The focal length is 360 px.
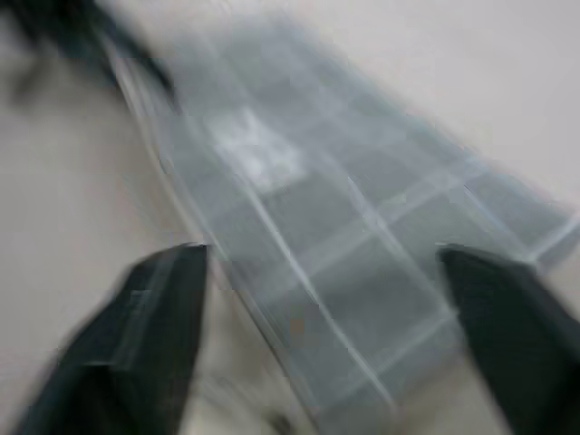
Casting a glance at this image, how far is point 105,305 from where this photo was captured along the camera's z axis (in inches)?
2.47

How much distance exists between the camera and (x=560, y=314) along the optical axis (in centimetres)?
6.4

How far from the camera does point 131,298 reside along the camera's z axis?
0.209 feet

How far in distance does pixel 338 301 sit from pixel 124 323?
0.07m

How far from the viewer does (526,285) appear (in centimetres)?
7.0

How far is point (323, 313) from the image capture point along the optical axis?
0.11m

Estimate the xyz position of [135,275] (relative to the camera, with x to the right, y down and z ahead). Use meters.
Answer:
(-0.029, 0.011, 0.070)

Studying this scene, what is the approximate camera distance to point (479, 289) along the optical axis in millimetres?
82

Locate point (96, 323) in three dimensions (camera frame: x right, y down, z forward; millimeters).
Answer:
(-32, 18, 59)

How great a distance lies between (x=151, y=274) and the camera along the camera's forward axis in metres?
0.07

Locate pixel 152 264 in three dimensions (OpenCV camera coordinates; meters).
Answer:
(-0.027, 0.010, 0.073)

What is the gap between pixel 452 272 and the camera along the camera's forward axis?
95 mm

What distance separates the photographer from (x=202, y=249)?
95 mm
